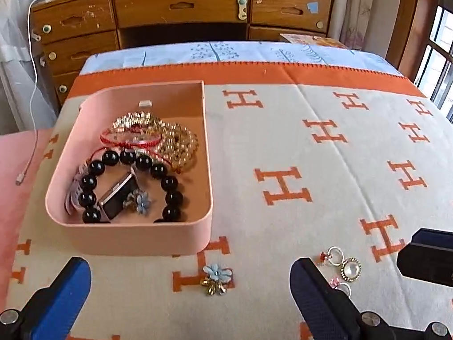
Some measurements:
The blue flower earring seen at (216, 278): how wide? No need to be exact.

Approx. 20 millimeters.

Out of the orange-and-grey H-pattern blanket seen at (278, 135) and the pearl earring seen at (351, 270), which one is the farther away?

The orange-and-grey H-pattern blanket.

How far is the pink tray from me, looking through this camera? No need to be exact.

Approx. 191 millimeters.

